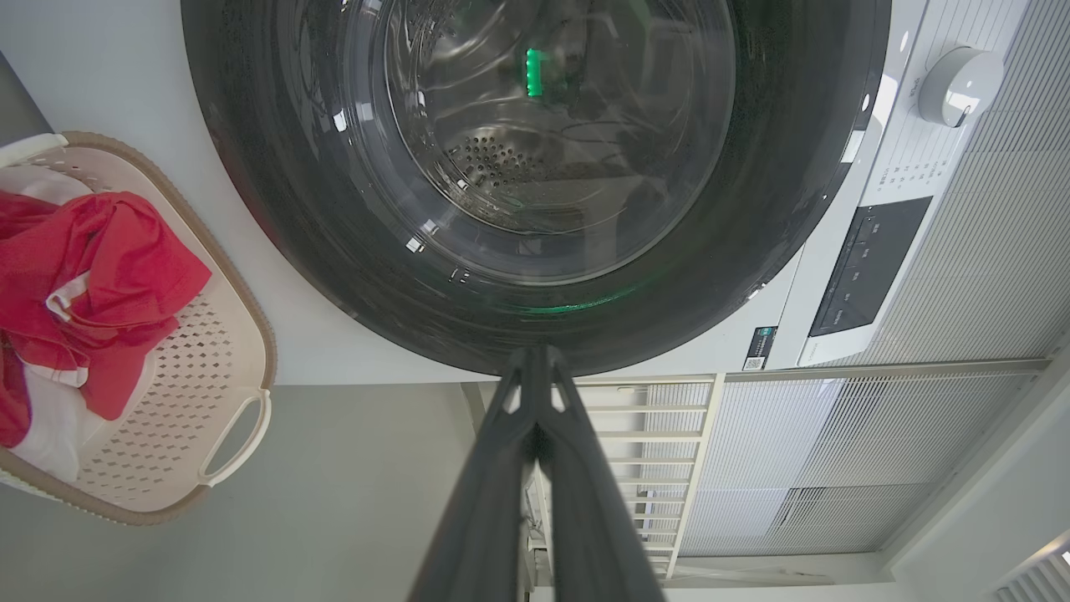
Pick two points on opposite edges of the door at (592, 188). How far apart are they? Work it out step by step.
Actual size: about 48.4 cm
Edges: (236, 188), (838, 188)
Apparent size = 838 - 236 = 602 px
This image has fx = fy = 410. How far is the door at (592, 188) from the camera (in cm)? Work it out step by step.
Depth = focal length * actual size / apparent size = 410 * 48.4 / 602 = 33.0 cm
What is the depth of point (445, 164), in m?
0.39
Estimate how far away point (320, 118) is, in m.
0.32
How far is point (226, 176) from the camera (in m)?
0.37
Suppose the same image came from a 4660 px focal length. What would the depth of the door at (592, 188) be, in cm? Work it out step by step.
Depth = focal length * actual size / apparent size = 4660 * 48.4 / 602 = 374.7 cm
